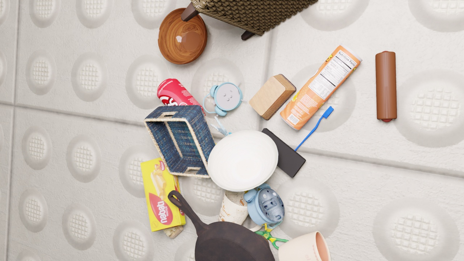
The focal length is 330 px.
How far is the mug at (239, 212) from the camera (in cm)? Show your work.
Edges: (225, 190), (259, 230)
Real size ≈ 13.4 cm
Apparent size = √((259 - 225)² + (230 - 190)²) = 52 px
Distance from the camera = focal length · real size / apparent size = 330 · 13.4 / 52 = 85.0 cm
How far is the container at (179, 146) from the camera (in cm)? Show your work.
Edges: (179, 105), (179, 175)
Real size ≈ 18.3 cm
Apparent size = 175 - 105 = 70 px
Distance from the camera = focal length · real size / apparent size = 330 · 18.3 / 70 = 86.3 cm
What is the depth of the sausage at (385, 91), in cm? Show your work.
Edges: (385, 51), (386, 122)
Real size ≈ 15.4 cm
Apparent size = √((386 - 385)² + (122 - 51)²) = 71 px
Distance from the camera = focal length · real size / apparent size = 330 · 15.4 / 71 = 71.6 cm
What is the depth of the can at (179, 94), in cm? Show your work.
Edges: (172, 78), (202, 110)
Real size ≈ 12.1 cm
Apparent size = √((202 - 172)² + (110 - 78)²) = 44 px
Distance from the camera = focal length · real size / apparent size = 330 · 12.1 / 44 = 90.8 cm
